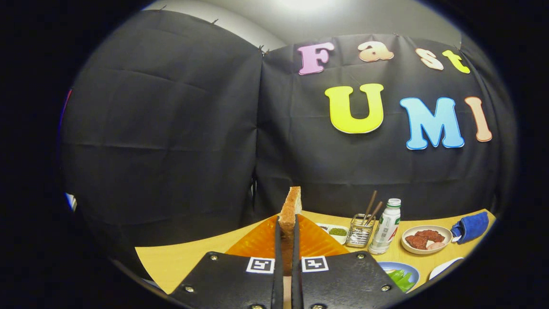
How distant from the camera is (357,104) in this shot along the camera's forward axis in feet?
2.14

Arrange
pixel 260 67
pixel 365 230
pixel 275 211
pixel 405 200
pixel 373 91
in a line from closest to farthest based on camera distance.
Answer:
pixel 365 230, pixel 405 200, pixel 373 91, pixel 275 211, pixel 260 67

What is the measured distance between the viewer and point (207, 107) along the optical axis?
0.68 meters

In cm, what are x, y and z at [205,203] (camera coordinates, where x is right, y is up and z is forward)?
(-34.3, -27.8, 67.4)

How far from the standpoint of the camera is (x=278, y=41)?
1453 millimetres

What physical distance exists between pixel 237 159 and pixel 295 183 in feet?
1.15

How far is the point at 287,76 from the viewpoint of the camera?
87.1cm

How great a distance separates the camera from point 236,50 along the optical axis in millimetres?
757

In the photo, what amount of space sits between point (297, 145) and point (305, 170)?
0.510 feet

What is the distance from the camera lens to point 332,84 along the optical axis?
2.396ft

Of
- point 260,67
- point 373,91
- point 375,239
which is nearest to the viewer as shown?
point 375,239

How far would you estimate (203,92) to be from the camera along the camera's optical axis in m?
0.65

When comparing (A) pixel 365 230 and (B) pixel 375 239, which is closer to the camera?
(B) pixel 375 239

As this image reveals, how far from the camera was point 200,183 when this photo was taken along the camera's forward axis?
66.1 centimetres

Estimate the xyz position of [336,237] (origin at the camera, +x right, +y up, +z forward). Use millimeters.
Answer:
(203, -329, 418)

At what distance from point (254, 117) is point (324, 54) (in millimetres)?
672

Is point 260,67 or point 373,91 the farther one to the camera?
point 260,67

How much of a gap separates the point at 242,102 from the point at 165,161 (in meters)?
0.57

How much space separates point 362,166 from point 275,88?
724 millimetres

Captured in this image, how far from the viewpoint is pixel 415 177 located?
1.524ft

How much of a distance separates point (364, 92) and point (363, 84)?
0.187 feet

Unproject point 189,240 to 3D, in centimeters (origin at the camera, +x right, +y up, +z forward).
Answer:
(-44.6, -50.0, 56.7)

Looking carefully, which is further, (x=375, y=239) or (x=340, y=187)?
(x=340, y=187)
